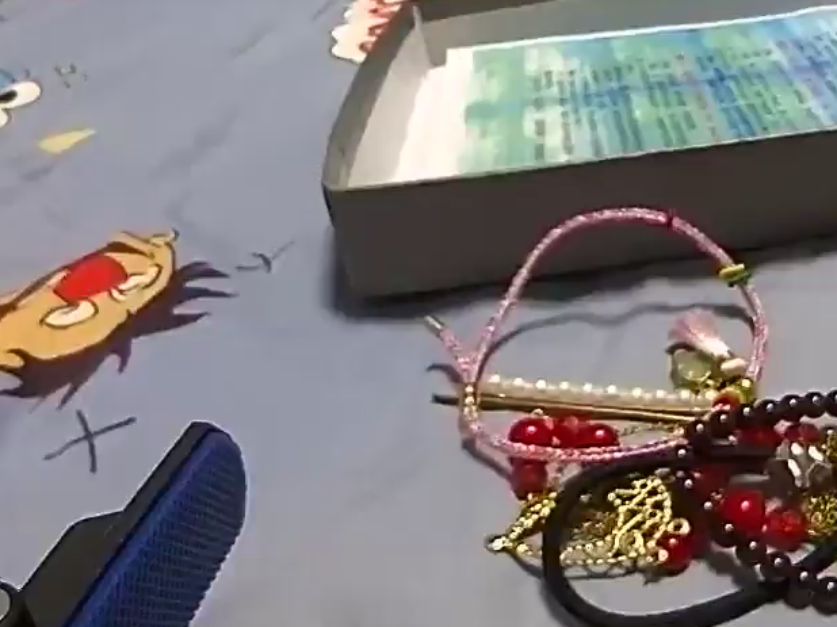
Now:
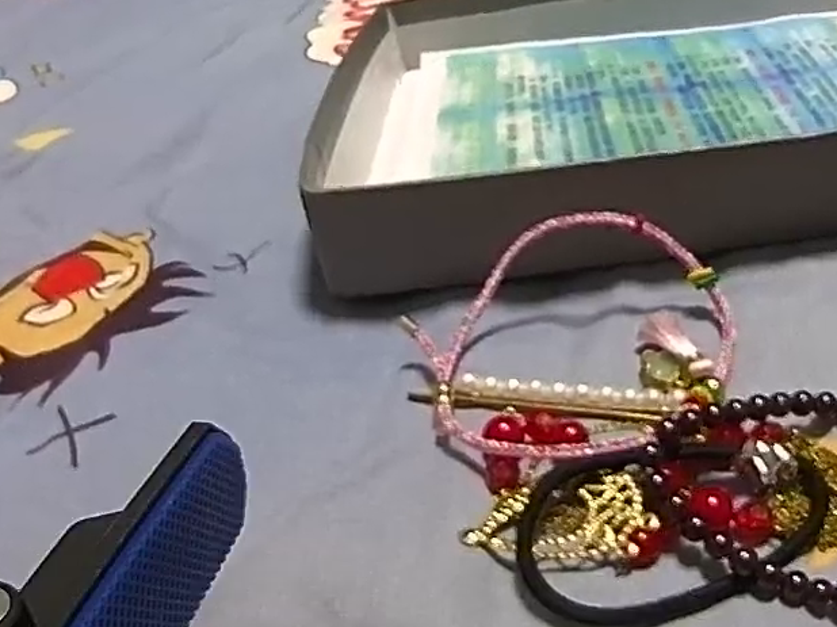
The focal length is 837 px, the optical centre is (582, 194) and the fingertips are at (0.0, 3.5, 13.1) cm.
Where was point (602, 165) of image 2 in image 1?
[630, 160]
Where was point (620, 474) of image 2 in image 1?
[650, 478]
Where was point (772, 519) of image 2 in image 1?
[806, 523]
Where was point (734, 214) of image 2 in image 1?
[766, 209]
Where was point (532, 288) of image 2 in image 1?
[561, 286]
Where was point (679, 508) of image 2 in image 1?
[710, 512]
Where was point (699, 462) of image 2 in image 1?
[731, 465]
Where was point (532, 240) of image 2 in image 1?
[561, 237]
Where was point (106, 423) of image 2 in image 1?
[125, 426]
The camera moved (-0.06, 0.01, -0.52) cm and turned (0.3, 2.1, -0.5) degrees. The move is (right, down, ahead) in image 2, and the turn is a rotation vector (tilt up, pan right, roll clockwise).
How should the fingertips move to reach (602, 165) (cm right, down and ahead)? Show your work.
Match in image 1: (630, 160)
Lens distortion: small
Without the rotation = (630, 160) rotated by (-0.3, -2.1, 0.5) degrees = (600, 165)
Shift in x = 600 - 602 = -2 px, too small to triangulate
Depth by eye ≈ 21.9 cm
Right of the camera = (x - centre x) * depth / focal length = (602 - 582) * 21.9 / 837 = 0.5 cm
Down from the camera = (y - centre y) * depth / focal length = (165 - 194) * 21.9 / 837 = -0.8 cm
From the fingertips = (right, down, depth) - fingertips = (0.5, -0.8, 21.9) - (0.0, 3.5, 13.1) = (0.5, -4.3, 8.8) cm
Would closing now pinch that exact spot? no
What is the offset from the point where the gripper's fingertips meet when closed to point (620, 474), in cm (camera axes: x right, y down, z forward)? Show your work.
Match in image 1: (650, 478)
Lens distortion: small
Without the rotation = (650, 478) rotated by (-0.3, -2.1, 0.5) degrees = (617, 483)
Shift in y = 483 - 474 = 9 px, too small to triangulate
Depth by eye ≈ 16.1 cm
Right of the camera ≈ 0.8 cm
Down from the camera ≈ 5.6 cm
From the fingertips = (right, down, depth) - fingertips = (0.8, 5.6, 16.1) - (0.0, 3.5, 13.1) = (0.8, 2.1, 3.0) cm
Would closing now pinch that exact spot? no
